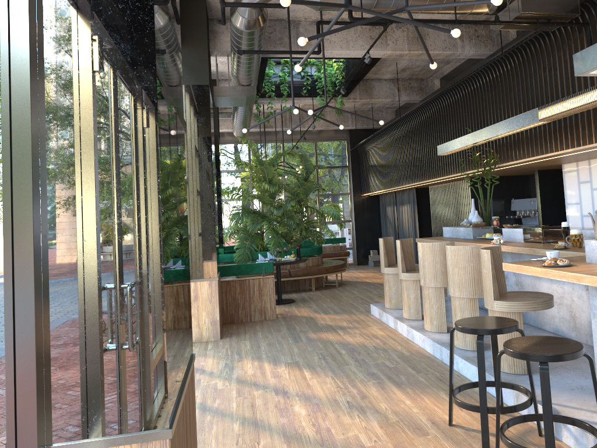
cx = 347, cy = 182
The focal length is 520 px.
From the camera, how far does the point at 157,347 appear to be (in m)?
1.76

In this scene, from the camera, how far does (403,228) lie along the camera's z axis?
13216 mm

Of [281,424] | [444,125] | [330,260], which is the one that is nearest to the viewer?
[281,424]

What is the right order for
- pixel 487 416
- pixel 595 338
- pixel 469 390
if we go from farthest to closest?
1. pixel 469 390
2. pixel 595 338
3. pixel 487 416

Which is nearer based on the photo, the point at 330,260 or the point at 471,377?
the point at 471,377

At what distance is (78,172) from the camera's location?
69.0 inches

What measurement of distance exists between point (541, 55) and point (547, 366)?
4.63m

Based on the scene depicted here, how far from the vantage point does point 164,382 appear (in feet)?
5.77

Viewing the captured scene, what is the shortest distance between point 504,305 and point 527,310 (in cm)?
17

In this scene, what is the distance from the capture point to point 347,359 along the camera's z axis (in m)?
5.28

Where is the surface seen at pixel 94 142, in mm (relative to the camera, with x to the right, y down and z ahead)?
(-868, -139, 1770)

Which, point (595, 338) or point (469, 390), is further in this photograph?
point (469, 390)

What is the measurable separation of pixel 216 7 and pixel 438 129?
444 cm

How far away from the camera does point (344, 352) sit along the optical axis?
220 inches

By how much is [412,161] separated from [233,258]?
418 centimetres

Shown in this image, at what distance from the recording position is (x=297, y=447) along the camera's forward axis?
3.32 meters

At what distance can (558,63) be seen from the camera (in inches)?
235

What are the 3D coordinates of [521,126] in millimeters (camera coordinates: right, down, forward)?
(1908, -619, 5692)

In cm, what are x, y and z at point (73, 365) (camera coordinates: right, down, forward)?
(-90, 60, 170)

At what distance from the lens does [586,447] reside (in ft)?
9.69

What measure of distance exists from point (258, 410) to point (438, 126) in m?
6.58

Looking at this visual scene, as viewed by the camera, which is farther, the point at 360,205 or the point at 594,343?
the point at 360,205

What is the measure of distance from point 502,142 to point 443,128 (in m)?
2.10
